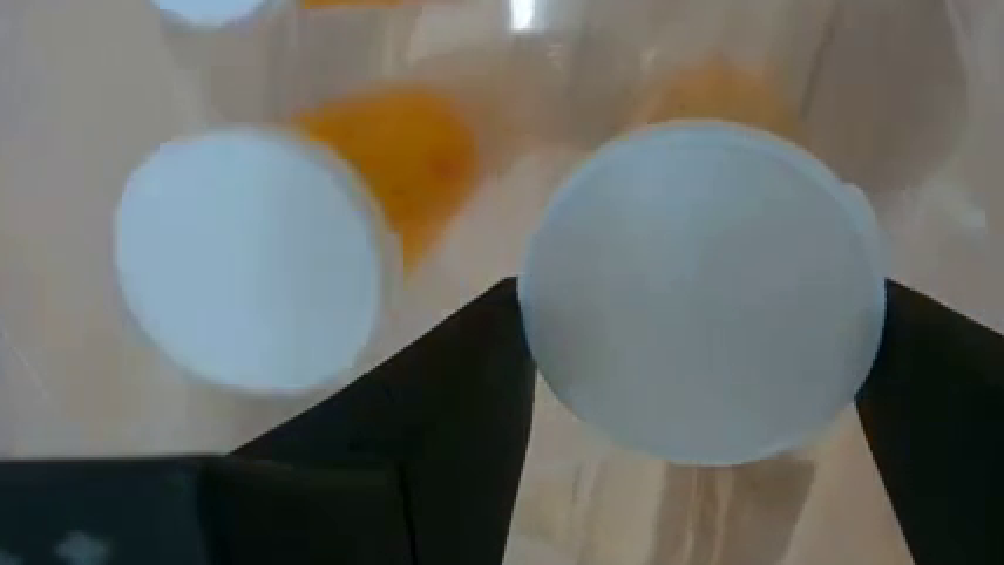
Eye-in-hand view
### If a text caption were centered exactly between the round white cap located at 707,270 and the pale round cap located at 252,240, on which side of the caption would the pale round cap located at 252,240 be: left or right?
left

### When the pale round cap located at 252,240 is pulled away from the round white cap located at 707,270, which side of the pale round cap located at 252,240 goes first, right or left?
left

